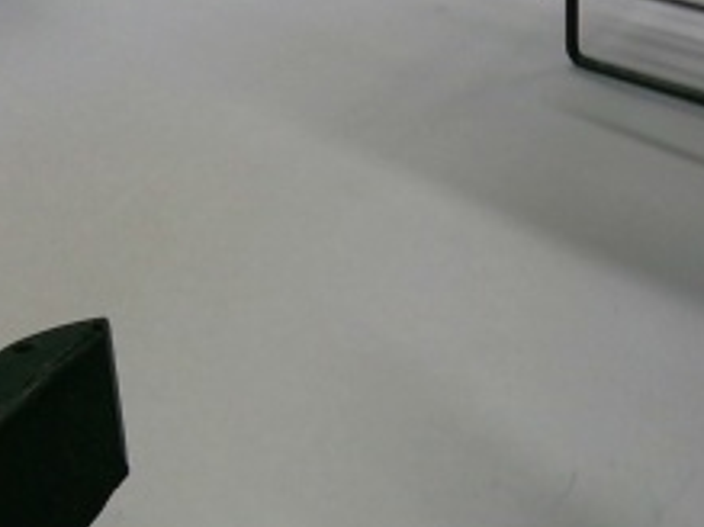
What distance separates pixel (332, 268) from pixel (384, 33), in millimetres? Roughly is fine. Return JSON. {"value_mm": 127}
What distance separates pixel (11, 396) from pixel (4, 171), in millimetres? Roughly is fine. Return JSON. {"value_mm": 235}
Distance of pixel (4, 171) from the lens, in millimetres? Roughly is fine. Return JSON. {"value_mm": 278}
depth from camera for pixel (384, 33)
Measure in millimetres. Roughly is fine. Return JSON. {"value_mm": 290}
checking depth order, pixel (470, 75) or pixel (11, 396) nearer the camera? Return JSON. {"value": "pixel (11, 396)"}
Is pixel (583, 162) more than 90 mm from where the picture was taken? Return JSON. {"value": true}
